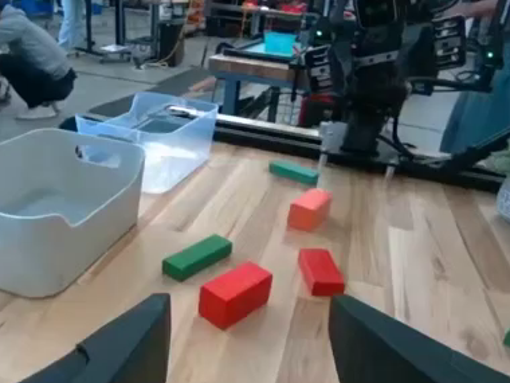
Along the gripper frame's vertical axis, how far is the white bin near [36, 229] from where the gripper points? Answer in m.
It's 0.046 metres down.

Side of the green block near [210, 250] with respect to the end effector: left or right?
I'm going with left.

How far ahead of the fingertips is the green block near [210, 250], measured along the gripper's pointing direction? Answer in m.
About 0.303 metres.

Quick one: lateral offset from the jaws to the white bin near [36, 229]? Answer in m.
Probably 0.145 metres to the left.

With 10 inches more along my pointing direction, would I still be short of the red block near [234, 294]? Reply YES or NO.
NO.

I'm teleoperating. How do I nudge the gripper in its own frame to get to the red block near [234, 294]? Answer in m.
Move 0.002 metres to the right, 0.103 metres down and 0.214 metres forward.

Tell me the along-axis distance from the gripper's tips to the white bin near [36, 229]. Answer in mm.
208 millimetres ahead.

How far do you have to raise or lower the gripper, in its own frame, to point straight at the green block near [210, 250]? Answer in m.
It's 0.100 metres down.

